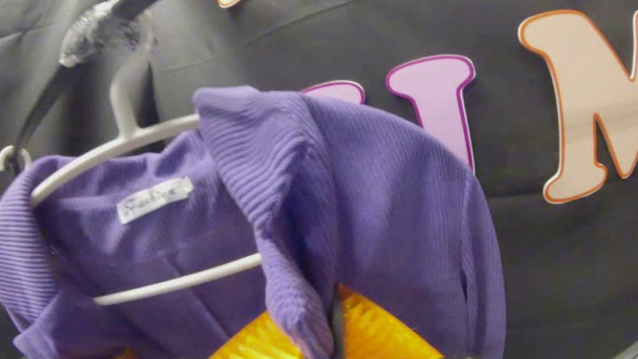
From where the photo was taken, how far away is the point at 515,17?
0.905ft

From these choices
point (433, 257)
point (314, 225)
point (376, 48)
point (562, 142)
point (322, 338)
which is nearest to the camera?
point (322, 338)

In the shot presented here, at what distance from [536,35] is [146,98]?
64.3cm

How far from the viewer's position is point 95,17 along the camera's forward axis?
3.68 inches

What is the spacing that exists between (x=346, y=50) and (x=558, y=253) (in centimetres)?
51.7

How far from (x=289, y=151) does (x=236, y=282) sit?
0.370 ft

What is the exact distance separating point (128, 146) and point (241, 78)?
0.422 metres

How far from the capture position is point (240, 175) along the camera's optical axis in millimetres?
125

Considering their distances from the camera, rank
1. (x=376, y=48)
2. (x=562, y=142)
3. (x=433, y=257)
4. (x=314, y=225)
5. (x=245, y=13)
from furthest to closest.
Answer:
(x=245, y=13) → (x=376, y=48) → (x=562, y=142) → (x=433, y=257) → (x=314, y=225)

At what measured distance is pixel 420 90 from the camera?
38.2cm

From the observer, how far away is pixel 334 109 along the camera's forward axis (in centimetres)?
15.4

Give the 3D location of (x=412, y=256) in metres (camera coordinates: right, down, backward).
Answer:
(0.058, 0.054, -0.170)

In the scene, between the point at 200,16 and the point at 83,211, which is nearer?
the point at 83,211

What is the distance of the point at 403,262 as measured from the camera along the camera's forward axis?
0.557ft

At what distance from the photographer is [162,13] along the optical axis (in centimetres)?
50.0

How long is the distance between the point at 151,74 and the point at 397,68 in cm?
45.9

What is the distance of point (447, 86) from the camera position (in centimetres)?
36.1

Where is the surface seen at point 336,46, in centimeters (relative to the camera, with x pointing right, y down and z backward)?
(2.8, -23.7, -41.9)

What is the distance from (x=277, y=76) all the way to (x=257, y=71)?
1.71 inches

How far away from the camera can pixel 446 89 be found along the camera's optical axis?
0.364 metres

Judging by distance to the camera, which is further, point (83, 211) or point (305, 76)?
point (305, 76)

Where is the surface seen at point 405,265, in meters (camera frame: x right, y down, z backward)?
(0.054, 0.061, -0.171)

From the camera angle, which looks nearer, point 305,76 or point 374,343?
point 374,343
